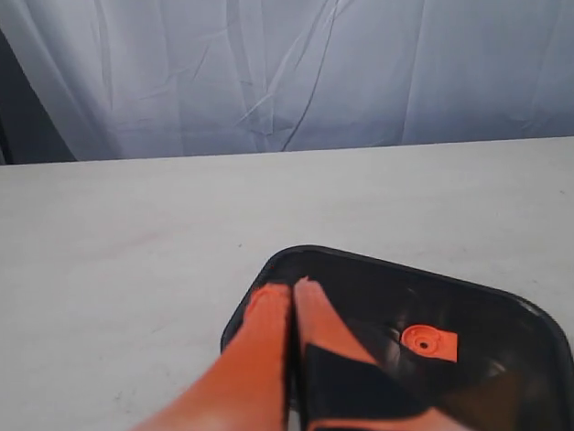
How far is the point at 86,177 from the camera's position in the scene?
614 millimetres

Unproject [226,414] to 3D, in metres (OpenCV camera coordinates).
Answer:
(-0.008, 0.027, 0.064)

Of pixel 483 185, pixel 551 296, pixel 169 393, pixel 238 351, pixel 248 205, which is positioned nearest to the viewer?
pixel 238 351

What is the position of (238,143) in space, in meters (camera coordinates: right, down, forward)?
(-0.085, -0.127, 0.782)

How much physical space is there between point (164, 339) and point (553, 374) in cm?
29.5

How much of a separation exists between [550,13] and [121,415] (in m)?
0.854

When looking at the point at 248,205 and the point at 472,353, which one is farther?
the point at 248,205

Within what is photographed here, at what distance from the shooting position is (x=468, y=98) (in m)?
0.822

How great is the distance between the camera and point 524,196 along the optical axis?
2.069ft

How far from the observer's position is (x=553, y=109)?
868 mm

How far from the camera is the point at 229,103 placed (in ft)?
2.431

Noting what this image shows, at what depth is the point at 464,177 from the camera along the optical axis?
0.670m

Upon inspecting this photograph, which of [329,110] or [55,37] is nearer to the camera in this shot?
[55,37]

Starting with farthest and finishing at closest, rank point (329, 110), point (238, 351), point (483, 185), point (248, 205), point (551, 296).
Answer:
1. point (329, 110)
2. point (483, 185)
3. point (248, 205)
4. point (551, 296)
5. point (238, 351)

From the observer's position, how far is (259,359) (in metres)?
0.081

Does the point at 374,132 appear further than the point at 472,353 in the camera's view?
Yes

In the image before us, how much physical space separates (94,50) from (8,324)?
431 millimetres

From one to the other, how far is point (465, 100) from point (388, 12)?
0.753 feet

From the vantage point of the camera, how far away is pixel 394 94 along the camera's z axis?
789mm

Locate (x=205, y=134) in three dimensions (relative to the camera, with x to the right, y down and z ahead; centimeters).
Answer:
(-13.8, -13.8, 75.9)

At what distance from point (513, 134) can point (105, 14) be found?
75.6cm

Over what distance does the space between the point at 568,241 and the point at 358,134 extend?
0.387 m

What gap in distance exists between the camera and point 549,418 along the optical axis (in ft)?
0.956
